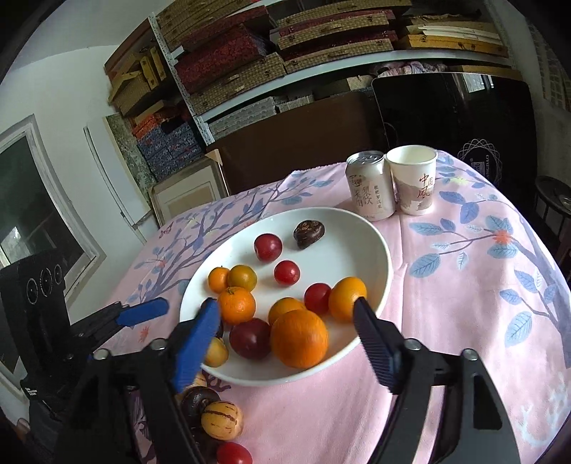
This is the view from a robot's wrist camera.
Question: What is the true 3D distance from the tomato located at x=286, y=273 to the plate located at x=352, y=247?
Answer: The distance is about 3.4 inches.

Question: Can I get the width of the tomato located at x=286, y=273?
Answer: Best guess: 1.2 inches.

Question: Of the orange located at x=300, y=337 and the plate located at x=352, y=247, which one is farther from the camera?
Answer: Looks like the plate.

